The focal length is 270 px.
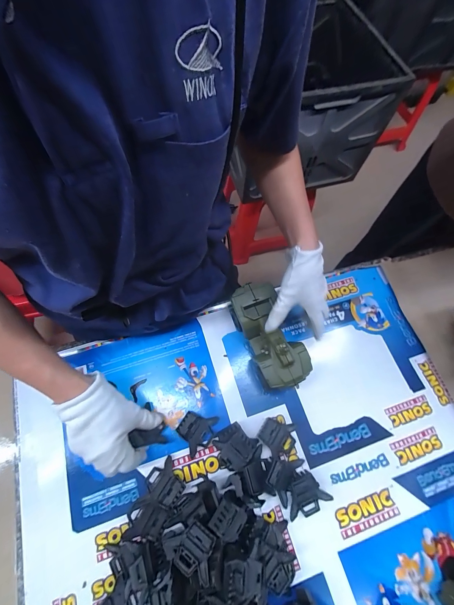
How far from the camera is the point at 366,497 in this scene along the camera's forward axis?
41.3 centimetres

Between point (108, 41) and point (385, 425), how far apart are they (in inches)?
22.35

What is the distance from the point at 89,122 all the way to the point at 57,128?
0.055ft

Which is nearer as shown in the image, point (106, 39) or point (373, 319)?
point (106, 39)

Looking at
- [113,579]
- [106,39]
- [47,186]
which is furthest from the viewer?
[113,579]

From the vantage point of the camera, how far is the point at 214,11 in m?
0.15

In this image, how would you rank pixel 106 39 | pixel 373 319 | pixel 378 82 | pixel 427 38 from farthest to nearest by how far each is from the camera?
pixel 427 38, pixel 378 82, pixel 373 319, pixel 106 39

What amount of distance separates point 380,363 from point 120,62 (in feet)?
1.79

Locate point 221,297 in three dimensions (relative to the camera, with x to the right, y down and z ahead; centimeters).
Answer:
(-1.0, -1.0, 46.7)

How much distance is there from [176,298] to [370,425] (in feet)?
1.26

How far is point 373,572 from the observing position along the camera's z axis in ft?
1.25

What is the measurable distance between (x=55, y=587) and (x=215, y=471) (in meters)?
0.25

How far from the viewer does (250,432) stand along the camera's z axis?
17.21 inches

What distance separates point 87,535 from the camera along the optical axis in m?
0.38

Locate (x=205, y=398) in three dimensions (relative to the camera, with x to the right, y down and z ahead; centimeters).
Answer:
(-3.6, 16.3, 45.5)

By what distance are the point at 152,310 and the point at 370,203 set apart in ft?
5.29

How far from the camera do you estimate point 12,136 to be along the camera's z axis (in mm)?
143

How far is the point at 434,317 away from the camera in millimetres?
536

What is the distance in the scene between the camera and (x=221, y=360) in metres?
0.48

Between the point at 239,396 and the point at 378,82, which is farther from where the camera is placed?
the point at 378,82

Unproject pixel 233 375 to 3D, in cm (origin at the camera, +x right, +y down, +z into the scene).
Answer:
(1.1, 12.8, 47.1)

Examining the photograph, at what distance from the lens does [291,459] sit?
0.42 m

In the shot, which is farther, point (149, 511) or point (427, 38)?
point (427, 38)
